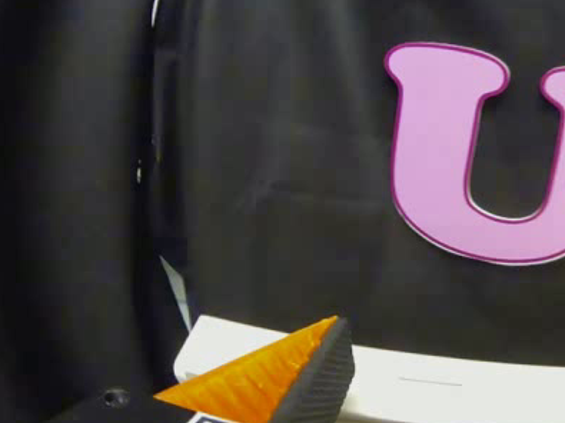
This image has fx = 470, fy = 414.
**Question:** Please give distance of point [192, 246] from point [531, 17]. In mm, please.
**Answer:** 509

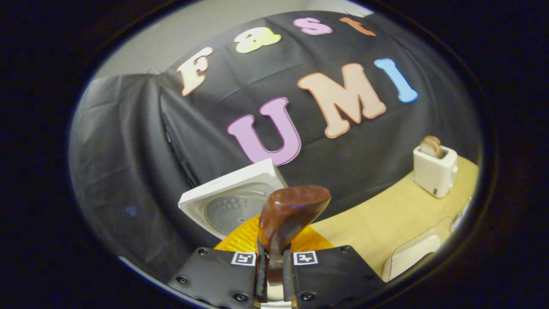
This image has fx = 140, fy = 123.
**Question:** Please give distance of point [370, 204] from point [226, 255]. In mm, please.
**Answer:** 598

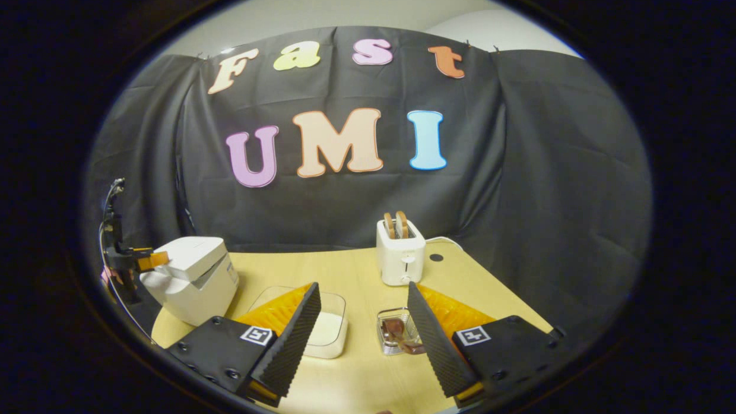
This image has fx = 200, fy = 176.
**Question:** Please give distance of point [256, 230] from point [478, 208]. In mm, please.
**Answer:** 1087

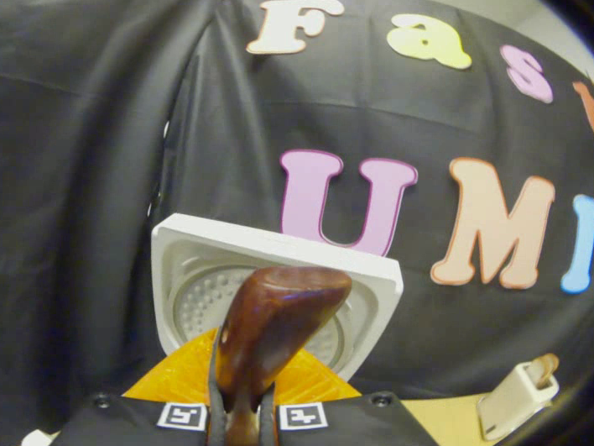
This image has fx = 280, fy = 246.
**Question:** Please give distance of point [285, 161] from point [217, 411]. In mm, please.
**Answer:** 591

